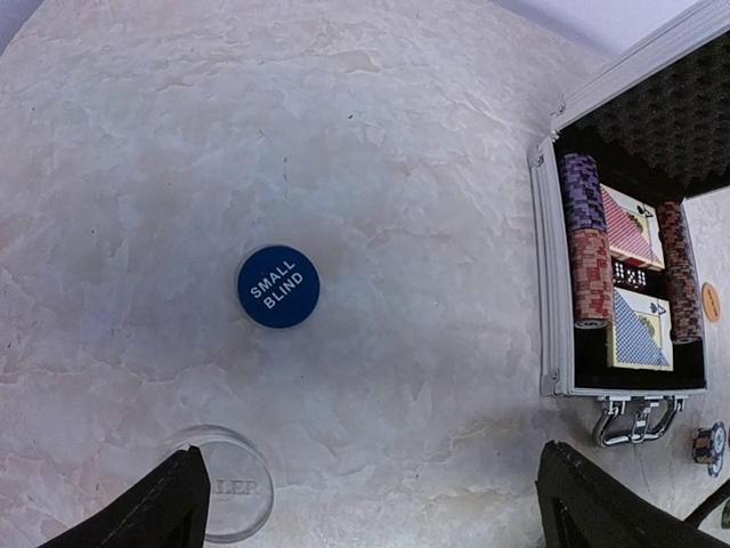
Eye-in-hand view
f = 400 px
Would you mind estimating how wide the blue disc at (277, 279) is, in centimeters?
Around 4.8 centimeters
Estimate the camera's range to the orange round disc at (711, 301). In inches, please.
Around 14.3 inches
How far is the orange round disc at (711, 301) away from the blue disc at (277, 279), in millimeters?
Around 489 millimeters
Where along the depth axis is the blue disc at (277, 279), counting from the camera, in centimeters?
Around 23.2 centimeters
